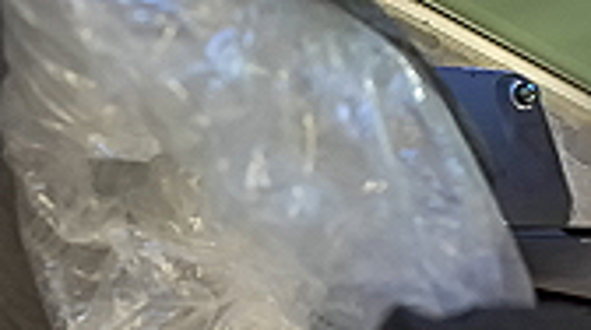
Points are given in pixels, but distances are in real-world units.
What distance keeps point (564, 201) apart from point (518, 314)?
597 millimetres

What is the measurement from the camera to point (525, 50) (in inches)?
38.69

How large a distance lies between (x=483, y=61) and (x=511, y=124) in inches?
18.95

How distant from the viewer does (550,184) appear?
545 mm

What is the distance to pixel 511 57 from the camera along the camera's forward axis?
971mm

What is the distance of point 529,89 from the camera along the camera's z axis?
0.58 m

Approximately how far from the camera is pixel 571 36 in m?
1.00

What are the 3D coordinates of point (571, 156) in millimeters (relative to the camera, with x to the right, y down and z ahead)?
(831, -26, 959)

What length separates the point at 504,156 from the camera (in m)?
0.53

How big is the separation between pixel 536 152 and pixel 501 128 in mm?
77

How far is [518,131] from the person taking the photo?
22.01 inches

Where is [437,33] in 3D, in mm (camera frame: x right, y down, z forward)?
(409, -380, 915)

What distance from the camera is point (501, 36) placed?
968 millimetres

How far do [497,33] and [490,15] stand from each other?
58mm

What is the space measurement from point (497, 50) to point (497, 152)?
1.971 ft

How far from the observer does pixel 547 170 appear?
1.808ft

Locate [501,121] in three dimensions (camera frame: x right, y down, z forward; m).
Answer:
(0.360, -0.077, 0.557)

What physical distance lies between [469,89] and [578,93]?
2.416 ft
